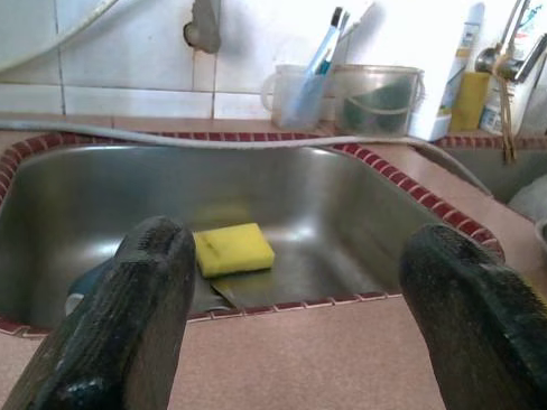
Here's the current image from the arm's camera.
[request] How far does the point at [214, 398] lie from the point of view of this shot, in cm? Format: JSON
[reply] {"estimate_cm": 20.6}
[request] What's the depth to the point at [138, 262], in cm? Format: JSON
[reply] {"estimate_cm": 7.6}
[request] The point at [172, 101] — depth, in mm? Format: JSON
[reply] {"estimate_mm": 594}
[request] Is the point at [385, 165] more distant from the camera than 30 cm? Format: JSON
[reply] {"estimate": true}
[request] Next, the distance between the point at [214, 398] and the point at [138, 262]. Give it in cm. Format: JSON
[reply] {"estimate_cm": 15.2}
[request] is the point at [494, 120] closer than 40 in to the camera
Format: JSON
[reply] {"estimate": true}
